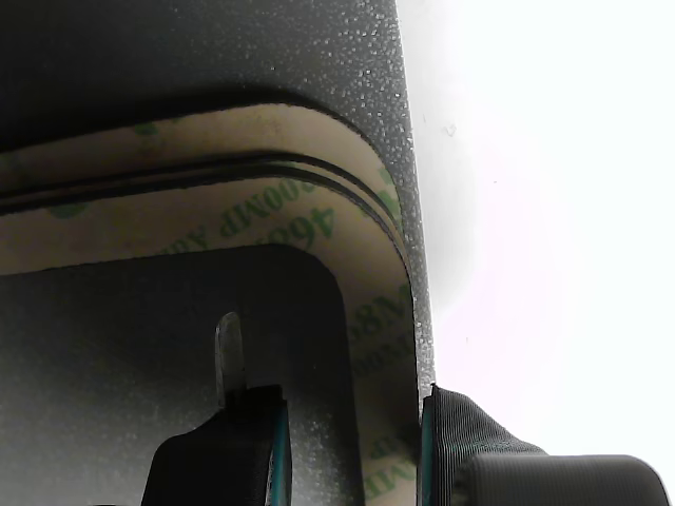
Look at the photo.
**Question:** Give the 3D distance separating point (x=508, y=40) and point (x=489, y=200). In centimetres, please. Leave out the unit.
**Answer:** 3.2

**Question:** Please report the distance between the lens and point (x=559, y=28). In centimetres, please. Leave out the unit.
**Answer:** 12.6

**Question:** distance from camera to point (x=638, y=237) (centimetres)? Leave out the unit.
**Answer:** 14.3

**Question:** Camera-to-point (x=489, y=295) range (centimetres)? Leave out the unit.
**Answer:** 14.6

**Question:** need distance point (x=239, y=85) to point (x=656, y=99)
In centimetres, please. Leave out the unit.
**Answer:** 8.3

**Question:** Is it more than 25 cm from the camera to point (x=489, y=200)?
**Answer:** no

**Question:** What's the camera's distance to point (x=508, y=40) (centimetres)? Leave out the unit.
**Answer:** 12.7

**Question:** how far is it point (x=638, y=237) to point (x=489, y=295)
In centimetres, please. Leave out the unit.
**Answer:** 3.5

